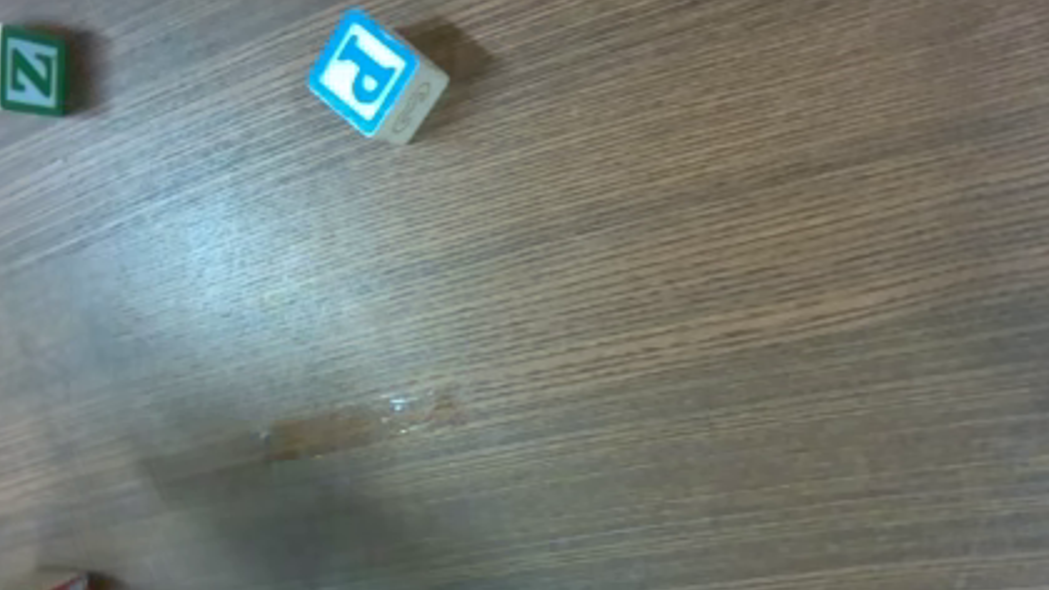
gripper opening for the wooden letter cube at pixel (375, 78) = 3.8 cm
